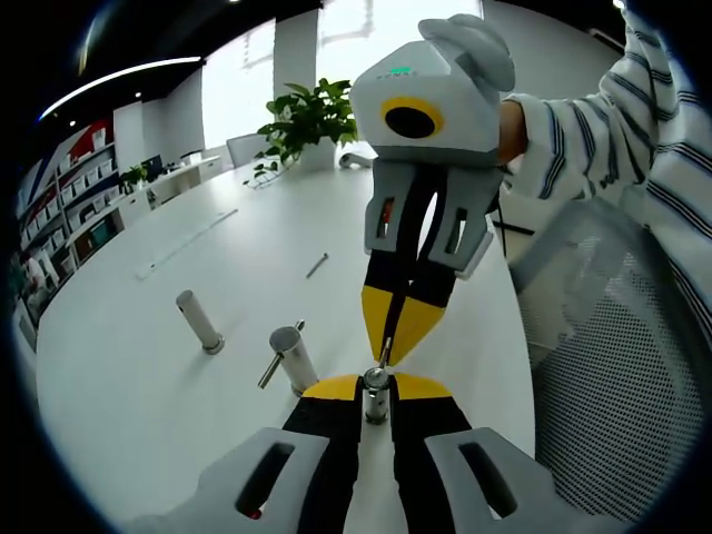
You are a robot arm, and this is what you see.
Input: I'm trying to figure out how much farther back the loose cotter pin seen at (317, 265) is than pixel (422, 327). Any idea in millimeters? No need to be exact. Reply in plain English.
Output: 172 mm more distance.
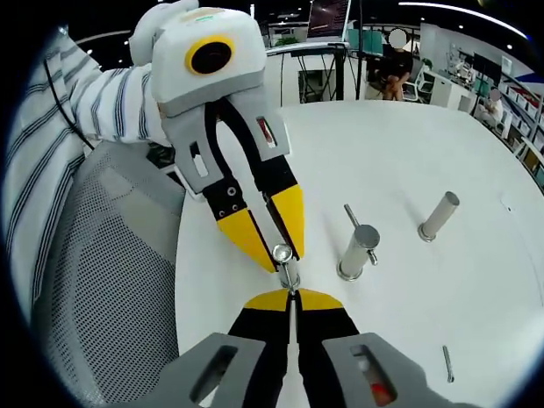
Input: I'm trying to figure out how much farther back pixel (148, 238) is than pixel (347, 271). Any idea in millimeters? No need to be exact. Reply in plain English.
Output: 57 mm more distance.
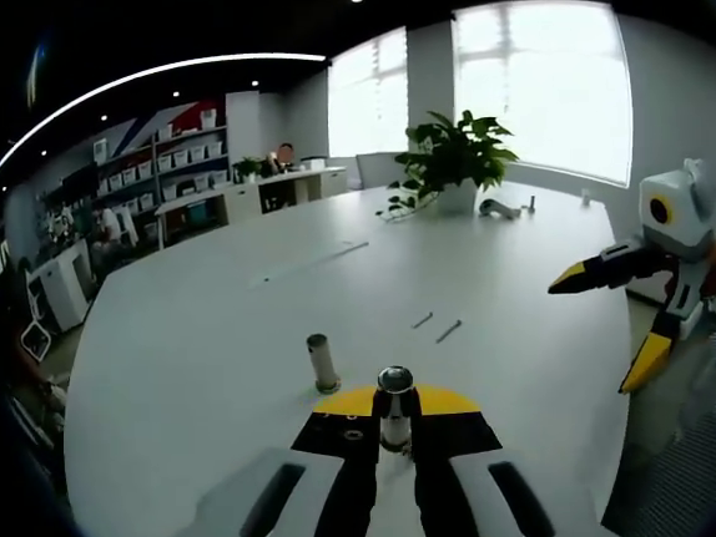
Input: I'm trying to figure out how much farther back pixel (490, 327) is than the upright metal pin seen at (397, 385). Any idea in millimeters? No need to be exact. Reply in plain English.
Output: 212 mm more distance.
